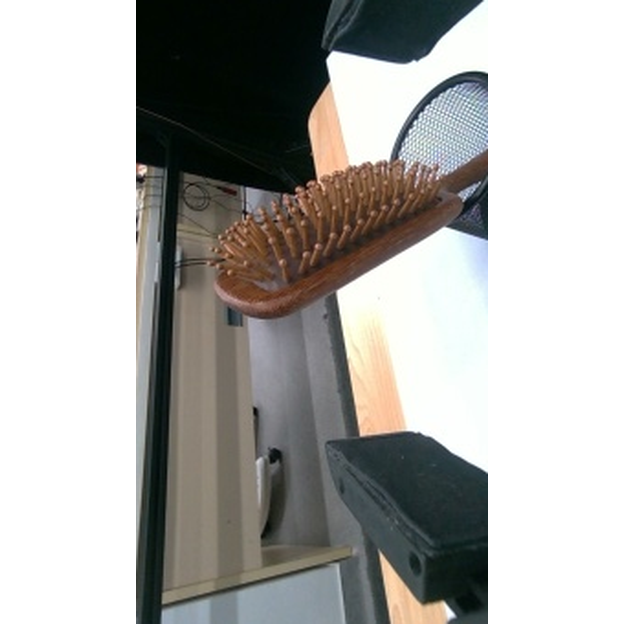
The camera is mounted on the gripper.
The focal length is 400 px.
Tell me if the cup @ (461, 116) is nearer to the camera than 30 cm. Yes.
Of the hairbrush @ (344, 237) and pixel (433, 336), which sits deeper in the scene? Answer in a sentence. Between the hairbrush @ (344, 237) and pixel (433, 336), the greater distance from the camera belongs to pixel (433, 336).
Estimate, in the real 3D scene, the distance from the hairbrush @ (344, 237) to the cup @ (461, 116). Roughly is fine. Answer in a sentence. As the crow flies, the hairbrush @ (344, 237) to the cup @ (461, 116) is 14 cm.
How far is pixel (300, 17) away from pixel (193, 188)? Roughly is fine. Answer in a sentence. Pixel (300, 17) and pixel (193, 188) sit about 77 cm from each other.
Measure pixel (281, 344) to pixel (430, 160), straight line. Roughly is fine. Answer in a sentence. Between pixel (281, 344) and pixel (430, 160), the distance is 175 cm.
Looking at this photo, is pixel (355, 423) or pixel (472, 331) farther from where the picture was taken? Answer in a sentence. Comparing how far pixel (355, 423) and pixel (472, 331) are from the camera, the farther is pixel (355, 423).
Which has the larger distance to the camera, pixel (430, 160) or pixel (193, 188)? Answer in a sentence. In terms of distance to the camera, between pixel (430, 160) and pixel (193, 188) the larger belongs to pixel (193, 188).
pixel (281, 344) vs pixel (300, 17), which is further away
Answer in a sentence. Seen from the camera, of pixel (281, 344) and pixel (300, 17) the further one is pixel (281, 344).
